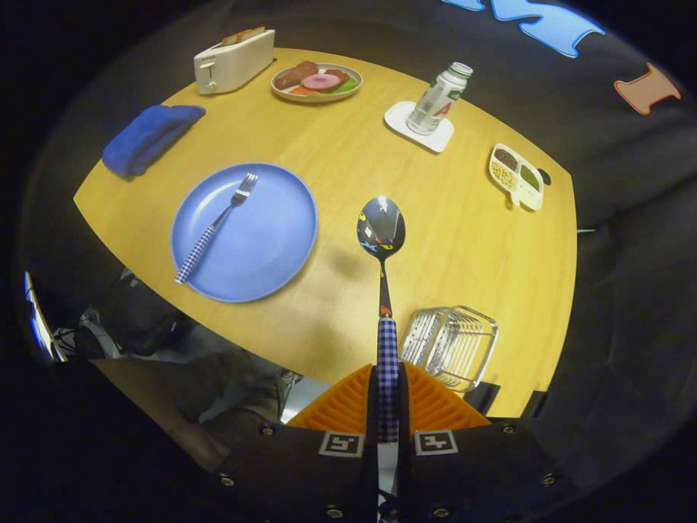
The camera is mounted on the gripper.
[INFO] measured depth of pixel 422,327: 297 mm.
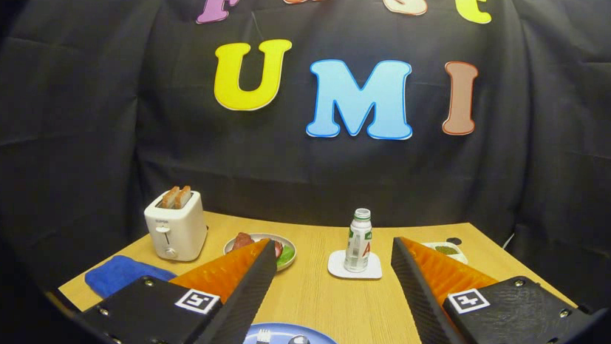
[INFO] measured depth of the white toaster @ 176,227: 548 mm.
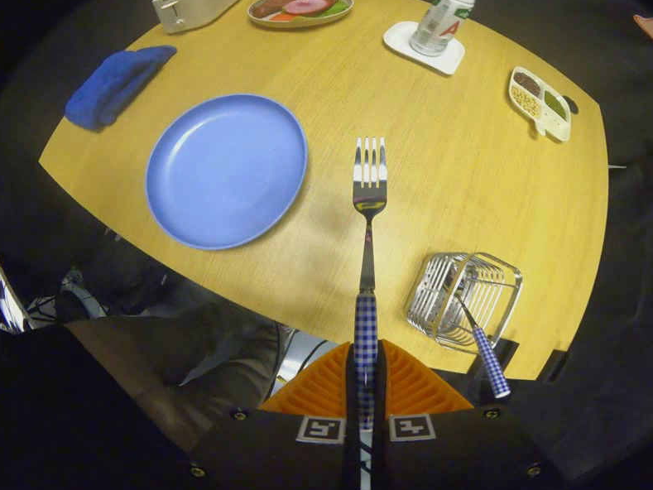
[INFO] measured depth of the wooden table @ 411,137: 315 mm.
